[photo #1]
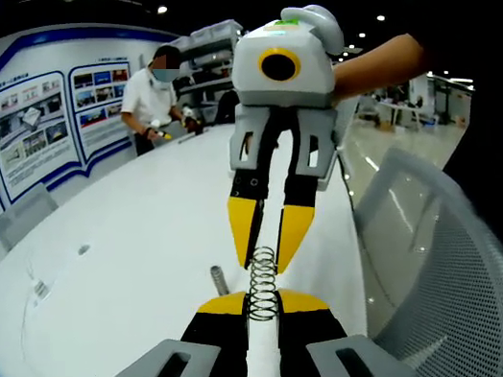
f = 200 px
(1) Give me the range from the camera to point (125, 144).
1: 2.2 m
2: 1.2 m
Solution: 1
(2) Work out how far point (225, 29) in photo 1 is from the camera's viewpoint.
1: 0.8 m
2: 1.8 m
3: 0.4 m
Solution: 2
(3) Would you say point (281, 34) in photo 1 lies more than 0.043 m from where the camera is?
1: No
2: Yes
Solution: 2
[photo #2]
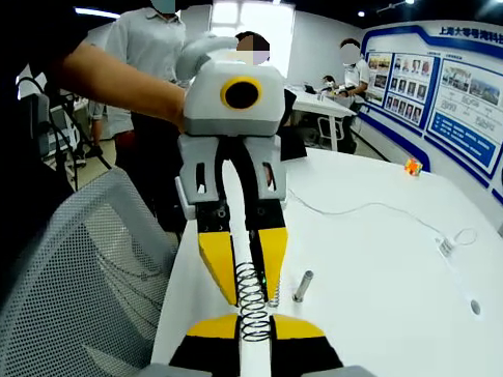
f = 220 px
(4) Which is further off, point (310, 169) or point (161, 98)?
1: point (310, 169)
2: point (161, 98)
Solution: 1
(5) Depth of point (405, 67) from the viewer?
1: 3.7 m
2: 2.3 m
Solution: 2
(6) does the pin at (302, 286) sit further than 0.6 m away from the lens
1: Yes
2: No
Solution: 2
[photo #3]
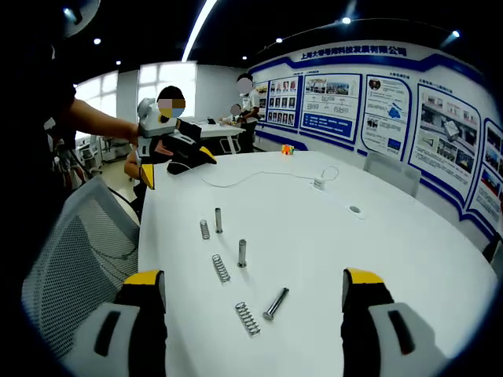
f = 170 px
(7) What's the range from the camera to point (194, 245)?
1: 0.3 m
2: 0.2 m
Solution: 1
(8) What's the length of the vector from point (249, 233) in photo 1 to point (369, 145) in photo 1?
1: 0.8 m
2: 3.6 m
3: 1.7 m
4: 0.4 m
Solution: 2
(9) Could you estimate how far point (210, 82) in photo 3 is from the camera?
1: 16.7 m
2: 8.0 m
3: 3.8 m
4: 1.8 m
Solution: 3
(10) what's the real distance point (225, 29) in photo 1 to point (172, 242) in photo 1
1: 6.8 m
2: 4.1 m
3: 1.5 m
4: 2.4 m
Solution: 4
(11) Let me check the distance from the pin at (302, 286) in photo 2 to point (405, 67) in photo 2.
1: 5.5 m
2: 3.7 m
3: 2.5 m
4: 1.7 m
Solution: 2
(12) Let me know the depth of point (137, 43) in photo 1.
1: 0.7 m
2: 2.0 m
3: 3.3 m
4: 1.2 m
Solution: 2
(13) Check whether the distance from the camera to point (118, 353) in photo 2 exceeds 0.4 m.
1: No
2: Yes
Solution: 1
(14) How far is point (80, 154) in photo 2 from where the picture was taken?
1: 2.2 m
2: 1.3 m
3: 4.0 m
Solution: 1
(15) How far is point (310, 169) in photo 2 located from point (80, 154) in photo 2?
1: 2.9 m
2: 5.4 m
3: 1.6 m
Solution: 1
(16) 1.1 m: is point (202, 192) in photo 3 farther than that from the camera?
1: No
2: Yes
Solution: 1
